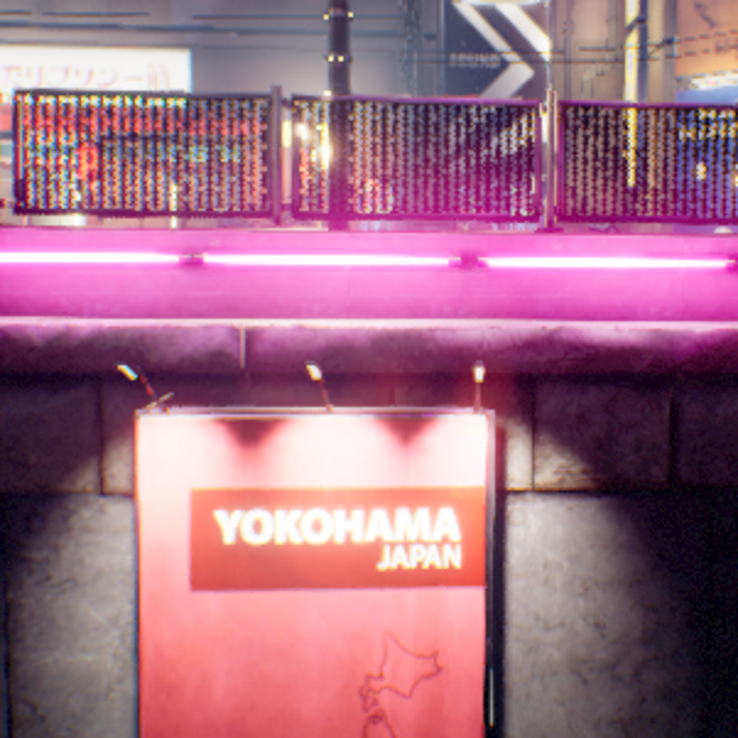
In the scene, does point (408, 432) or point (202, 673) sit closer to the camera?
point (408, 432)

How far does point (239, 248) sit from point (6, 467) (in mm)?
2584

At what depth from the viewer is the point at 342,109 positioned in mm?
7294

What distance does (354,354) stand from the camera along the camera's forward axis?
664 cm

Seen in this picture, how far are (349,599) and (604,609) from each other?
2274mm

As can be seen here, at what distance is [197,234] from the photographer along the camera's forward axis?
282 inches

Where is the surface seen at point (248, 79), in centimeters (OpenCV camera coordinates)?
(-295, -743, 2001)

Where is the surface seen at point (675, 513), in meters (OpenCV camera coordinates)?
(2.72, 1.26, 6.77)

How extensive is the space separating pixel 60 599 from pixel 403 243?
4.15 m

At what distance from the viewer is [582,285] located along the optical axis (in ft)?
22.3

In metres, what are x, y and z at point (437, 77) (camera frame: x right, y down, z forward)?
(1.74, -7.29, 18.77)

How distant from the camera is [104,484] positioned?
24.0 feet

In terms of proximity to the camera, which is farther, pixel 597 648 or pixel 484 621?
pixel 597 648

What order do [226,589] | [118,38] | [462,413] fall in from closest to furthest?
[462,413] → [226,589] → [118,38]

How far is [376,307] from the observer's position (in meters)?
7.07

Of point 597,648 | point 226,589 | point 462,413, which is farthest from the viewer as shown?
point 597,648

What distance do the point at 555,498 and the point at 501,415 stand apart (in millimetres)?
886

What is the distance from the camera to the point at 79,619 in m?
7.57

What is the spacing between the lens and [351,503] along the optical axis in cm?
639

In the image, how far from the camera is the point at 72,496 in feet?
24.2

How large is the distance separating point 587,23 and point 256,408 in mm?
19901

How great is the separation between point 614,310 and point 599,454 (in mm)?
1282

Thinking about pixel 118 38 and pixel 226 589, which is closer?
pixel 226 589
